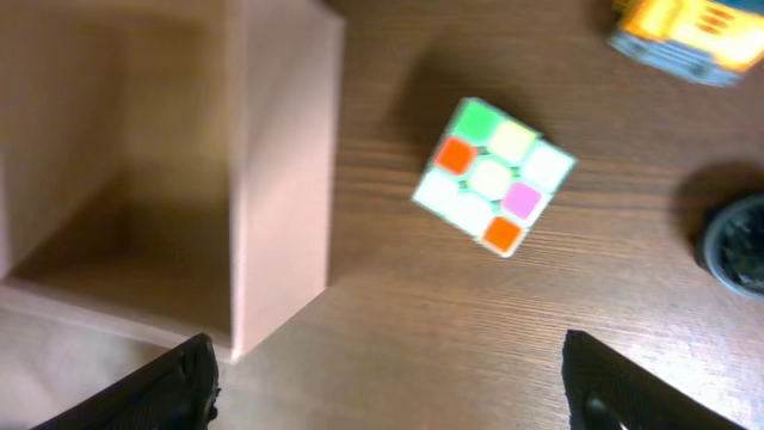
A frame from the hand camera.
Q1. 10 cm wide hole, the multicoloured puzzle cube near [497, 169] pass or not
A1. Yes.

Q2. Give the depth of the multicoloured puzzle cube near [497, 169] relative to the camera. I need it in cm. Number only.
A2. 18.4

